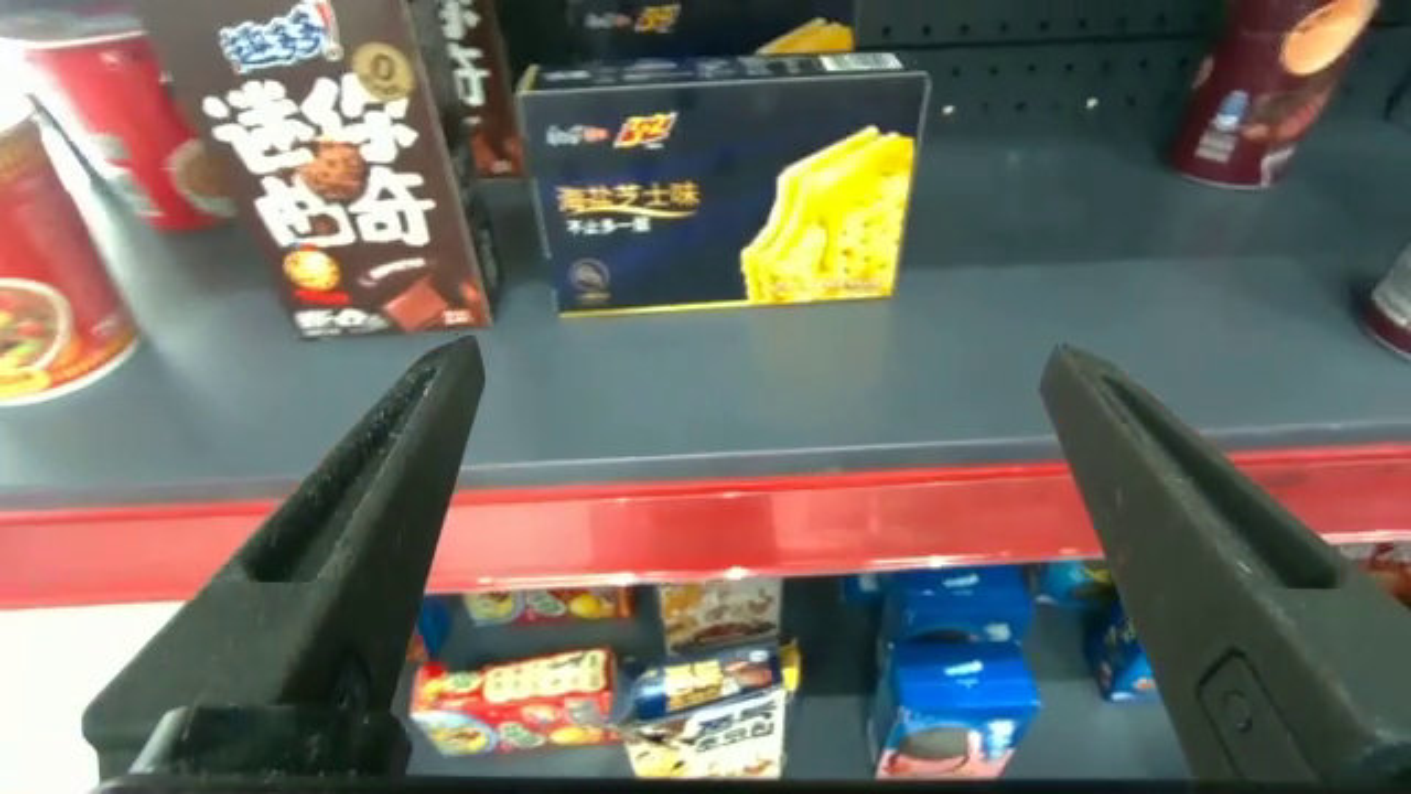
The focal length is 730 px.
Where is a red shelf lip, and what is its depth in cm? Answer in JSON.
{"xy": [796, 526], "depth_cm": 27.1}
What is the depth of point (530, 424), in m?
0.287
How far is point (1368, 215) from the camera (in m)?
0.398
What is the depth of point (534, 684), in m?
0.538
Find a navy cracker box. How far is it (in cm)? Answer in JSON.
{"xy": [722, 166], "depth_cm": 29.4}
